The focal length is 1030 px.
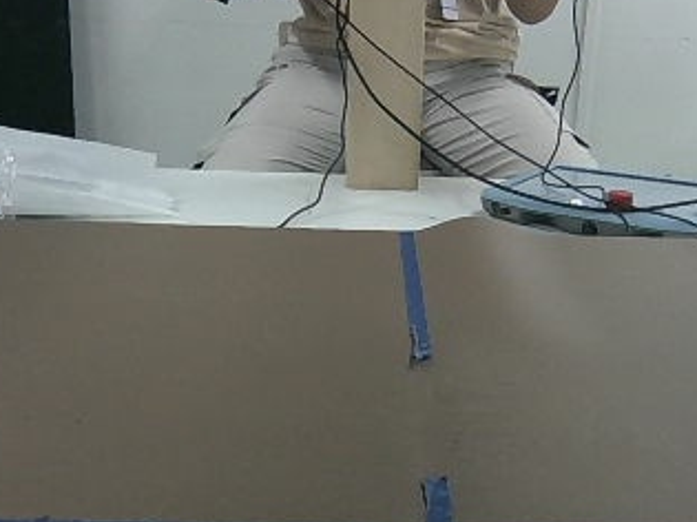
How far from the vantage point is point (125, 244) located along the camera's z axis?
67.7cm

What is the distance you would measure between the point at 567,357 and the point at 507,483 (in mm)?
134

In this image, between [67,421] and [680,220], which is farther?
[680,220]

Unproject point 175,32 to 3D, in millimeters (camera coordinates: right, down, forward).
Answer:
(-421, -559, 2555)

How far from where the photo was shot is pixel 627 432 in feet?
1.385

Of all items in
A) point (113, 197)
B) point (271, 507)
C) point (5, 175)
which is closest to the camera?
point (271, 507)

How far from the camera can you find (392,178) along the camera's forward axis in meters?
1.326

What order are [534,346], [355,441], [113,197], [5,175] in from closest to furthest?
[355,441] < [534,346] < [5,175] < [113,197]

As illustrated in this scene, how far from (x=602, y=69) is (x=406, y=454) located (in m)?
2.354

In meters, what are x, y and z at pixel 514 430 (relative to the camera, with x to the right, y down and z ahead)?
(0.069, 0.070, 0.423)

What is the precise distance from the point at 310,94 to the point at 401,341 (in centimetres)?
116.2

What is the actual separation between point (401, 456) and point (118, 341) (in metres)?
0.179

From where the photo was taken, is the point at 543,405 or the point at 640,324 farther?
the point at 640,324

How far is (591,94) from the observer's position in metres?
2.618

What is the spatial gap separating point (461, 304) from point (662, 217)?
1.914 feet

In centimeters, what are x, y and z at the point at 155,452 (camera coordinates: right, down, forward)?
(-7.4, 7.4, 39.9)

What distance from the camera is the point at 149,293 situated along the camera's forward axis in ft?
1.918

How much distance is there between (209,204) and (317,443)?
0.855 m

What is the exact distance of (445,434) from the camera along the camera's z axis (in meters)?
0.418

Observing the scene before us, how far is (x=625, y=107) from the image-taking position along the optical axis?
8.621 ft

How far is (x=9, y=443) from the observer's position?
1.324 ft

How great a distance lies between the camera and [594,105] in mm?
2625

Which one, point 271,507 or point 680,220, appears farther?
point 680,220
